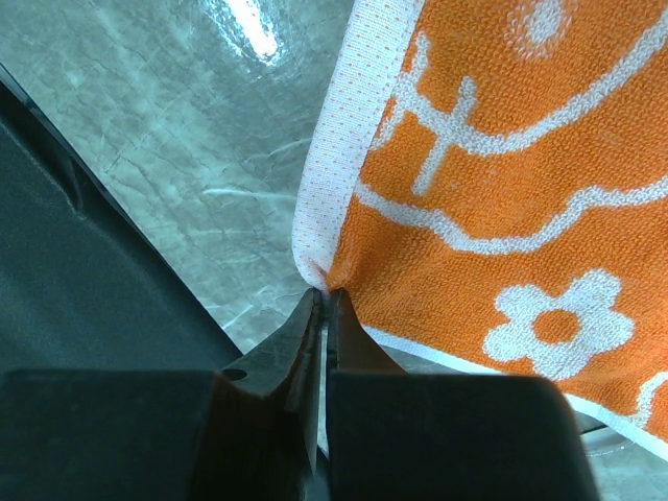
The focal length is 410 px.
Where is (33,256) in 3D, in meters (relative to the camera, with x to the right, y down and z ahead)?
(-0.114, 0.003, 0.150)

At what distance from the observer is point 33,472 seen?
30 mm

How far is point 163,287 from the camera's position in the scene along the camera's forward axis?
0.514 feet

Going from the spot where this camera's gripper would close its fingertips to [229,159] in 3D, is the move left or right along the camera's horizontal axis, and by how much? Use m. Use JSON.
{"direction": "left", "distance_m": 0.031}

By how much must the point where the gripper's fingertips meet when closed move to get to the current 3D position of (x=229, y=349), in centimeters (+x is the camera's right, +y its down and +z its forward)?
(-4.1, 2.3, 2.0)

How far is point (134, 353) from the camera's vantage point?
0.560ft

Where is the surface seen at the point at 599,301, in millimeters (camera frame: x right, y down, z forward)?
(91, 19, 143)

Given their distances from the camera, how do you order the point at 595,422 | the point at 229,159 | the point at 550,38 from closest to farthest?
the point at 550,38, the point at 229,159, the point at 595,422

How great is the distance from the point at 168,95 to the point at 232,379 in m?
0.092

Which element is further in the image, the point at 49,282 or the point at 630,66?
the point at 49,282

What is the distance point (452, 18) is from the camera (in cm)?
10.5

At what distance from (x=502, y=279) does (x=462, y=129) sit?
5.6 cm

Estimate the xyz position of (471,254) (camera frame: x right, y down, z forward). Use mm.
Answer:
(44, 2, 139)

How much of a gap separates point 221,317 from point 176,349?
2.6 cm

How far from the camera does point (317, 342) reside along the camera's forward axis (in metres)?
0.094

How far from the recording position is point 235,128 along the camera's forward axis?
4.97 inches

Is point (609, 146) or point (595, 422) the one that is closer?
point (609, 146)

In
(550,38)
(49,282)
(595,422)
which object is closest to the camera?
(550,38)

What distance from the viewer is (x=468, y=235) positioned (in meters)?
0.134

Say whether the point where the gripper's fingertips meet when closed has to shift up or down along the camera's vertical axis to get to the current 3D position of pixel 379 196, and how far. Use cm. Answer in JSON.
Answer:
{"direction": "up", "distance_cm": 3.5}

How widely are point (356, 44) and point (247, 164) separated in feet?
0.161

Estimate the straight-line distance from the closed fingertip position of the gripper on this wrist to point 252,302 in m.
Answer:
0.030

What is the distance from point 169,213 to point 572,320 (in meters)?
0.149

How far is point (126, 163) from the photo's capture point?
0.134m

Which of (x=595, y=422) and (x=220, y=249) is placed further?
(x=595, y=422)

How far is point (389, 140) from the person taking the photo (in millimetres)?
122

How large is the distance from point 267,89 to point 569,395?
0.535 feet
